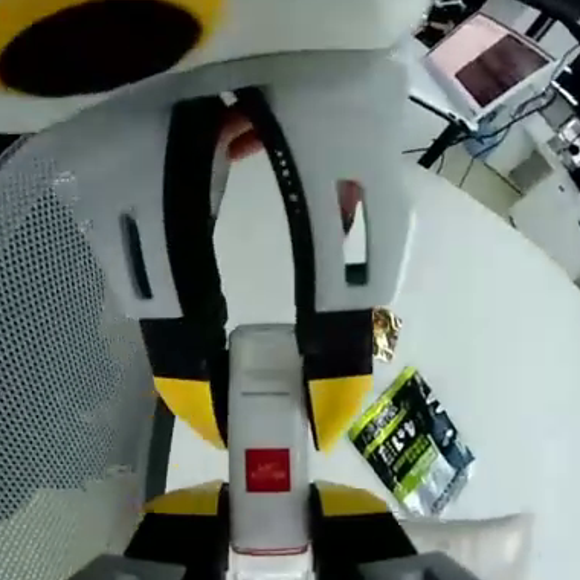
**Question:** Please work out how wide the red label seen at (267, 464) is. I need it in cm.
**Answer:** 1.4

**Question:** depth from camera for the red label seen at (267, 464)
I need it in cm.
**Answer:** 10.2

